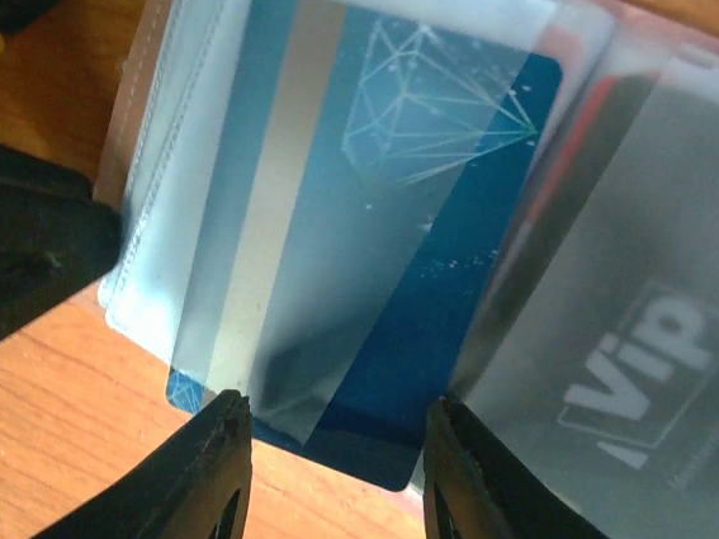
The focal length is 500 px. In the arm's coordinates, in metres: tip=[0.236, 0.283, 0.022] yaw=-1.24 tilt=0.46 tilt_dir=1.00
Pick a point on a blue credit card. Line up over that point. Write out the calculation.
Blue credit card: at (379, 136)
Spot straight below the gripper: (343, 413)
Offset right in the image ≈ 0.007 m
Offset up in the image ≈ 0.052 m
Image right, in the arm's axes = (cos(yaw), sin(yaw)) = (cos(-1.24), sin(-1.24)) = (0.325, -0.946)
Image up, in the arm's axes = (-sin(yaw), cos(yaw)) = (0.946, 0.325)
Move = offset right * image right + offset up * image up = 0.007 * (0.325, -0.946) + 0.052 * (0.946, 0.325) = (0.051, 0.010) m
Target = tip + move = (0.236, 0.283) + (0.051, 0.010) = (0.287, 0.293) m
Length of the move = sqrt(0.051^2 + 0.010^2) = 0.052 m
Lined up before the move (within 0.02 m)? 0.052 >= 0.02, so no
